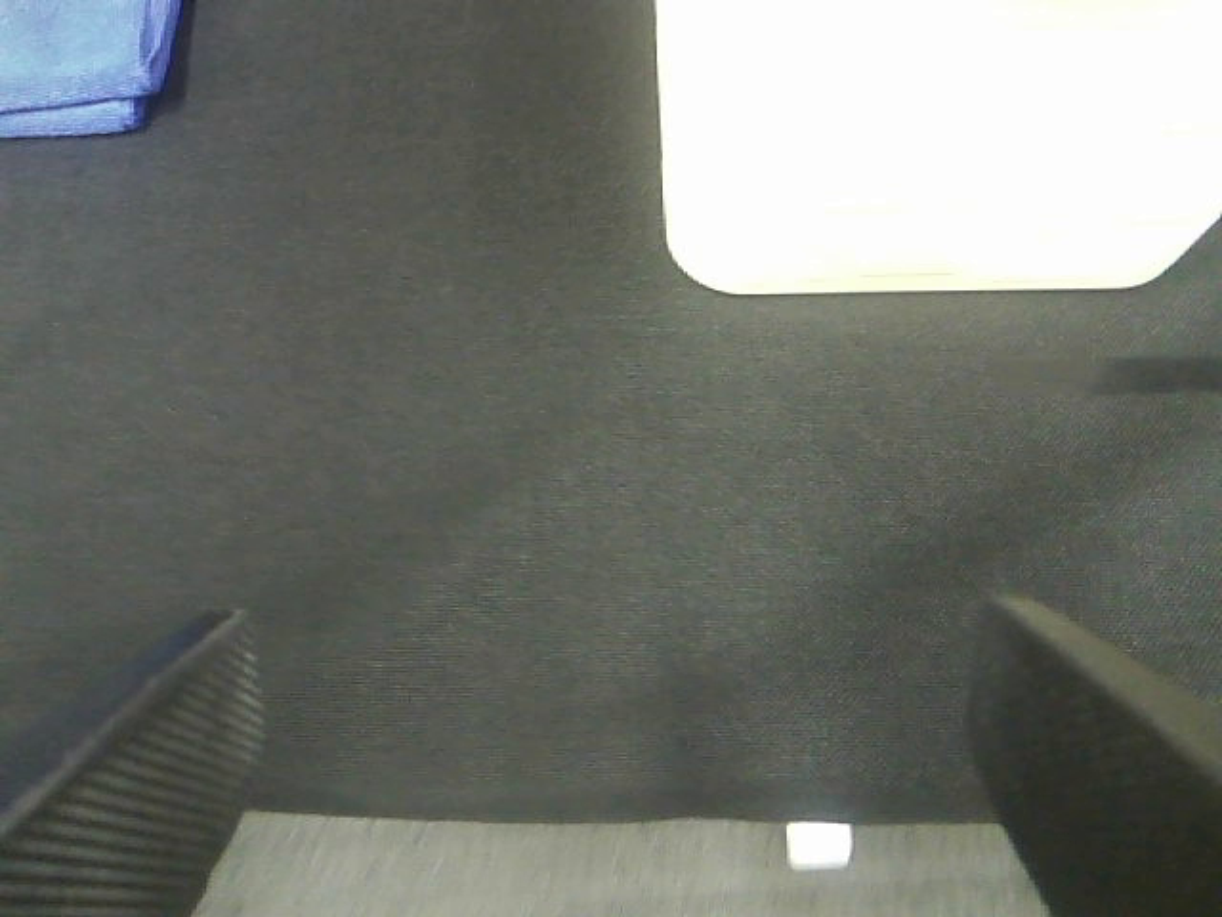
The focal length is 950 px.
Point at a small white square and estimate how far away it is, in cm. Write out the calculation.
Location: (820, 841)
Opposite edges: (787, 846), (852, 846)
Size in the image = 852 - 787 = 65 px
Physical size ≈ 2.0 cm
Distance = focal length * physical size / size in the image = 950 * 2.0 / 65 = 29.2 cm
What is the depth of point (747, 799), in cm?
30.5
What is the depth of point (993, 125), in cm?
29.9
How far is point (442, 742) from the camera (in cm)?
31.4
